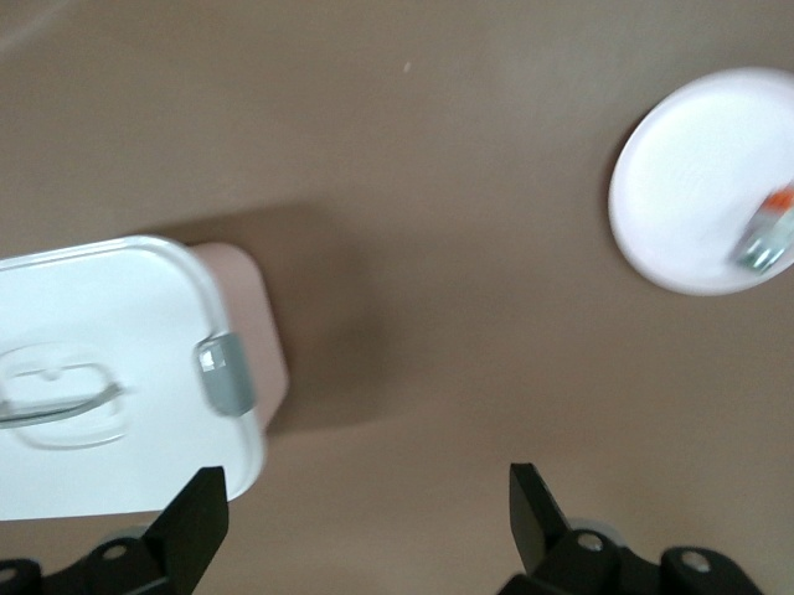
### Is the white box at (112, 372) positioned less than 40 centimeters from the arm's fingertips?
yes

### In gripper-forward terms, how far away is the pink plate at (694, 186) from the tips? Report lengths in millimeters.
281 millimeters

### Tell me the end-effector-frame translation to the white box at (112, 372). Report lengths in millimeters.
223 millimeters to the left, 27 millimeters down, 228 millimeters forward

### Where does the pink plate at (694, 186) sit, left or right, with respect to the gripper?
right

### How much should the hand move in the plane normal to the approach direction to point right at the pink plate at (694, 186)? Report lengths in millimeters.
280 millimeters to the right, 130 millimeters up

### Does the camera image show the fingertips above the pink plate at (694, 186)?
no

